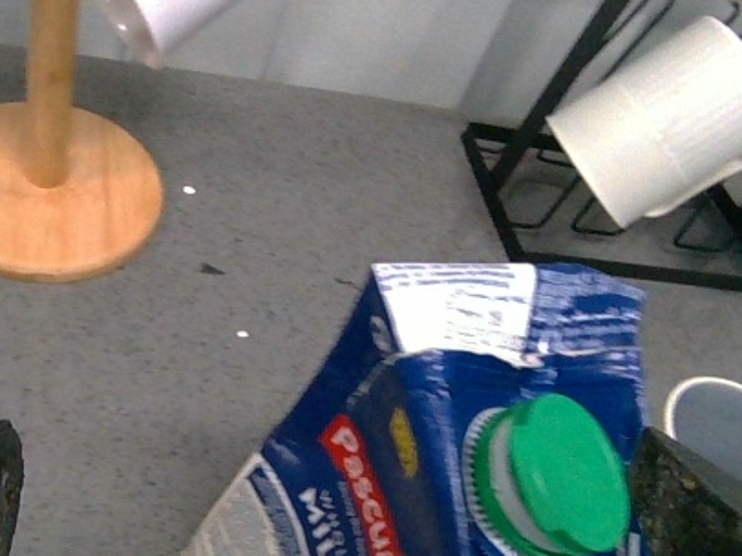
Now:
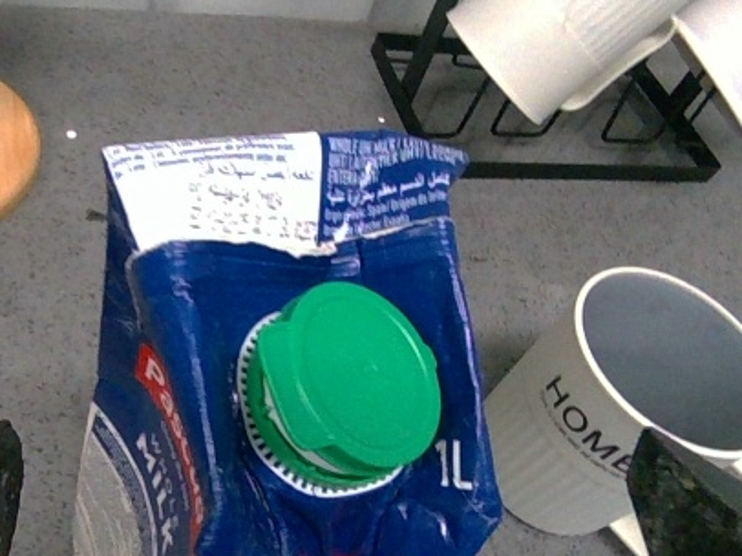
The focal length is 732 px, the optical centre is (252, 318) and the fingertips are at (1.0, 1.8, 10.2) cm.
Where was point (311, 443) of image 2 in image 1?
[548, 526]
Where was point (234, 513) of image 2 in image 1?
out of view
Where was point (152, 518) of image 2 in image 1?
out of view
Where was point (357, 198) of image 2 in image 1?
[555, 320]
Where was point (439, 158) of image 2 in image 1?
[627, 294]
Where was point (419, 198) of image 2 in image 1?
[611, 327]
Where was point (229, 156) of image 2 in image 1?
[470, 280]
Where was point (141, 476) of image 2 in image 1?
[300, 525]
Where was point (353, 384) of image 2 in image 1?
[573, 481]
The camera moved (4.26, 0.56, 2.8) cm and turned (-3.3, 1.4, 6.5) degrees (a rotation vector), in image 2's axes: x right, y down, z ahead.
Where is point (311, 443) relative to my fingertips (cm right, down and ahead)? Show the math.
Same point in image 1: (548, 526)
Lens distortion: small
Corrected for the turn = (548, 526) rotated by (3.3, -1.4, -6.5) degrees = (542, 447)
Parallax in x = 542 - 311 = 231 px
Pixels from centre = 542 - 252 = 290 px
Depth = (focal length * move right - pixels from centre * move ahead) / parallax = (732 * 4.26 - 290 * 2.8) / 231 = (3118.32 - 812) / 231 = 2306.32 / 231 = 10.0 cm
Right of the camera = (x - centre x) * depth / focal length = (311 - 252) * 10.0 / 732 = 0.8 cm
Down from the camera = (y - centre y) * depth / focal length = (443 - 318) * 10.0 / 732 = 1.7 cm
From the fingertips = (right, down, depth) - fingertips = (0.8, 1.7, 10.0) - (1.0, 1.8, 10.2) = (-0.2, -0.1, -0.2) cm
If I closed now, would that point be between the fingertips? yes
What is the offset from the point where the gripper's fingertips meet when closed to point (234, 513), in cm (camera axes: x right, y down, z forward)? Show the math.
Same point in image 1: out of view, so can't triangulate
Depth ~ 10.2 cm
Right of the camera = (x - centre x) * depth / focal length = (234 - 252) * 10.2 / 732 = -0.3 cm
Down from the camera = (y - centre y) * depth / focal length = (513 - 318) * 10.2 / 732 = 2.7 cm
From the fingertips = (right, down, depth) - fingertips = (-0.3, 2.7, 10.2) - (1.0, 1.8, 10.2) = (-1.3, 0.9, 0.0) cm
If I closed now, would that point be between the fingertips? yes
